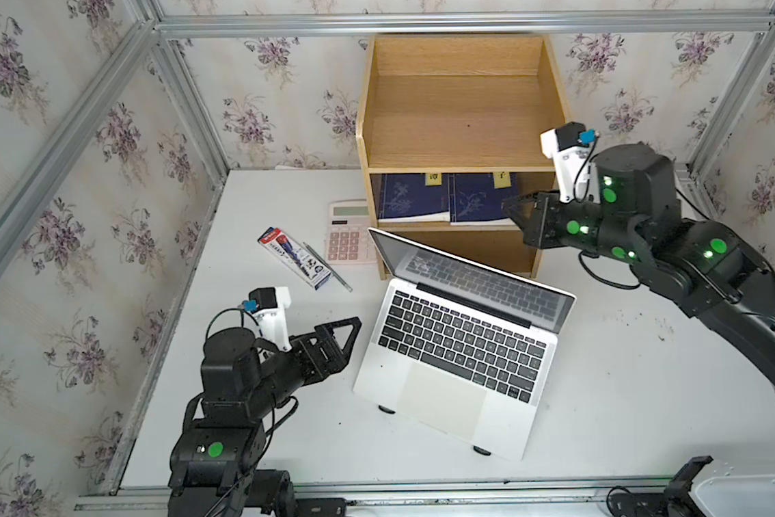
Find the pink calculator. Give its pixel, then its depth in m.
(351, 239), 1.069 m
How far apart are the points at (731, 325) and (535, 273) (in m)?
0.574
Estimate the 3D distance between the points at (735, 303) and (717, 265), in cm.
3.6
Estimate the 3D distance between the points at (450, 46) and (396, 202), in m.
0.298
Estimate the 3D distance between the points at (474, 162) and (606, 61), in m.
0.477
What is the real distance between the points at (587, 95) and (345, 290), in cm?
68.5
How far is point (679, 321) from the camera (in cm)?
97.2
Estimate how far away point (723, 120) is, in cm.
114.5
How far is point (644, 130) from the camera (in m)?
1.199
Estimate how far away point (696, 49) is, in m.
1.051
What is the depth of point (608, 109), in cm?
116.6
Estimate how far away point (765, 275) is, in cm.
45.4
